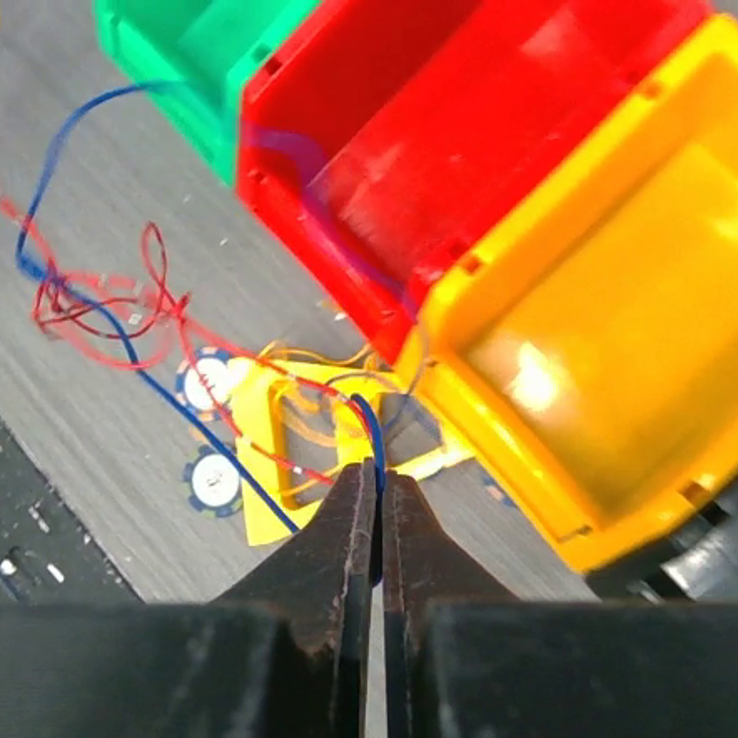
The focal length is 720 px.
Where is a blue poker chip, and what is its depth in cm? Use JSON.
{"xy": [209, 475], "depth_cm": 38.7}
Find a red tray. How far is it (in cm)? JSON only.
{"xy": [421, 101], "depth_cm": 35.9}
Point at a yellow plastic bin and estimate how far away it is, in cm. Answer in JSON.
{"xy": [730, 249], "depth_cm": 31.8}
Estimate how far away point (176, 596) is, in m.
0.392
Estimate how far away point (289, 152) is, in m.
0.342
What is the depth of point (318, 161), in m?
0.362
